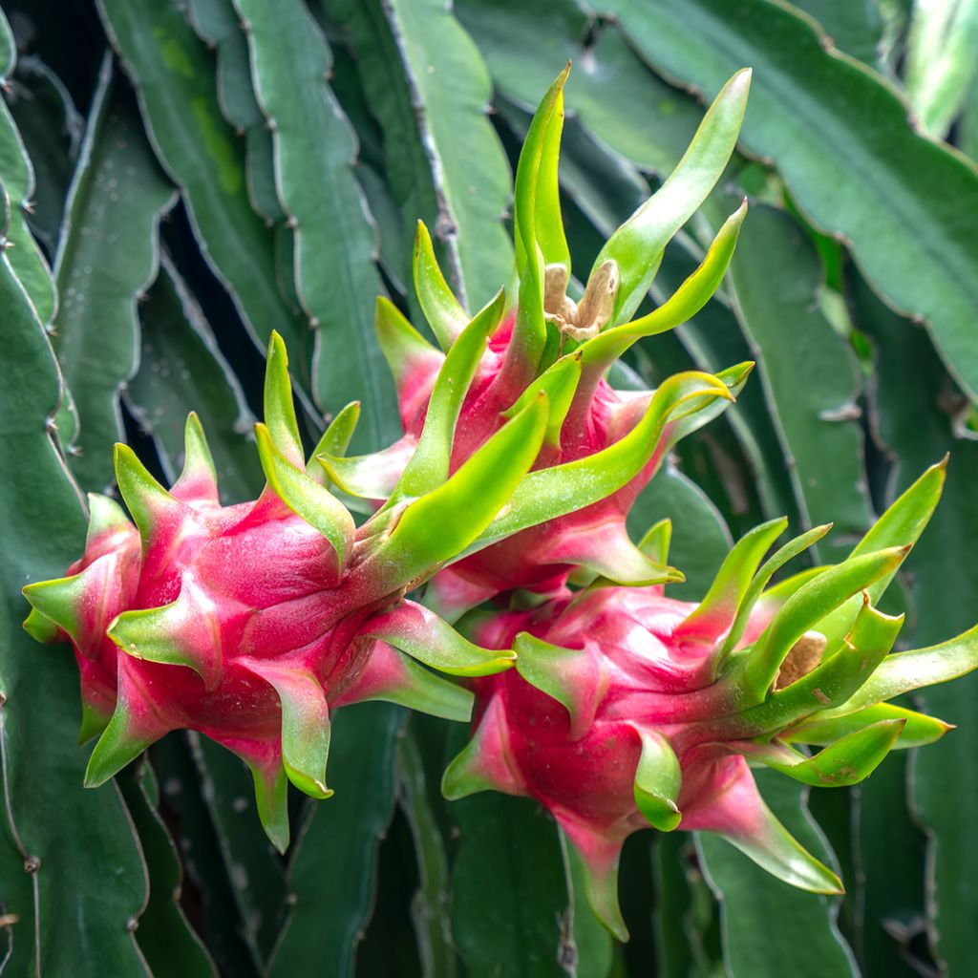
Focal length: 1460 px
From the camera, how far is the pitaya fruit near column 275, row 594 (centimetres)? It's about 43.7 centimetres away.
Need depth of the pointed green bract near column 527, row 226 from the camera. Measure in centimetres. It's 44.1 centimetres away.
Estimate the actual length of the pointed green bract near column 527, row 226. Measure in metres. I'd say 0.097 metres.
